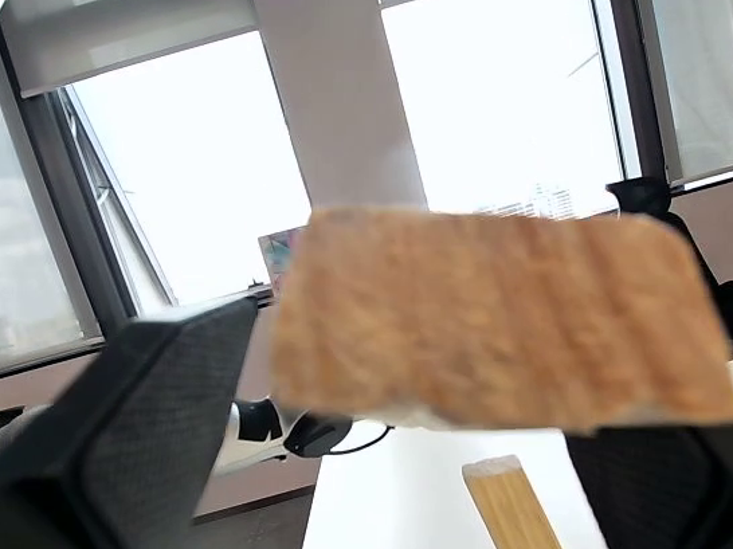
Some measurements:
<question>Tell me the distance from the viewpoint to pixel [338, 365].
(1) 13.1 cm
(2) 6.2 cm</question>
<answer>(2)</answer>
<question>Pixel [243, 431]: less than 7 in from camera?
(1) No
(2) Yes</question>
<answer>(1)</answer>
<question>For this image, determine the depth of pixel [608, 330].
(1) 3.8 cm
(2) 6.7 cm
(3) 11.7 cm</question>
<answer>(2)</answer>
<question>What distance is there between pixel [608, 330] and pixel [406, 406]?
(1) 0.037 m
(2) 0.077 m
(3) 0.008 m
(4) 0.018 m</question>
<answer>(1)</answer>
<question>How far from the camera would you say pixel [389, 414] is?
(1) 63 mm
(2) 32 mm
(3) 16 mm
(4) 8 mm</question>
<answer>(1)</answer>
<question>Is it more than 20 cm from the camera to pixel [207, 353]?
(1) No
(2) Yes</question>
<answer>(1)</answer>
